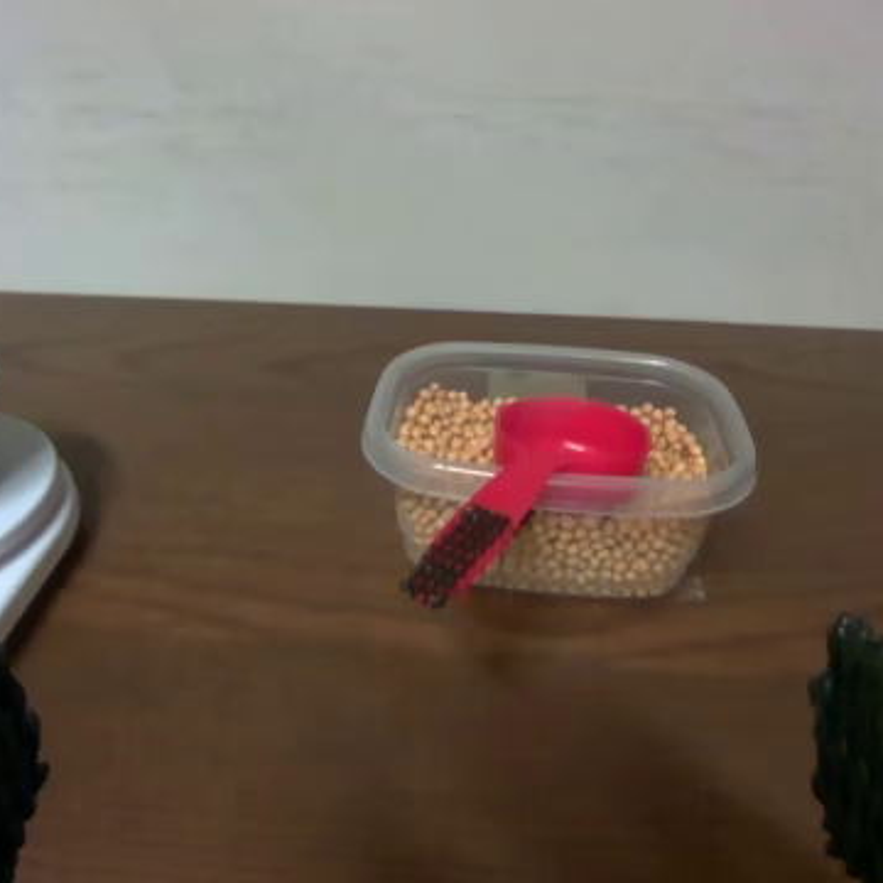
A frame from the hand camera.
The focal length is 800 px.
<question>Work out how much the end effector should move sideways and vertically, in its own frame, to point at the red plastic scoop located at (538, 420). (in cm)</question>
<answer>5.5 cm right; 6.5 cm down.</answer>
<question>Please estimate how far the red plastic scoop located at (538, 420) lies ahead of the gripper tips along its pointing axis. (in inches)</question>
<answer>9.7 in.</answer>
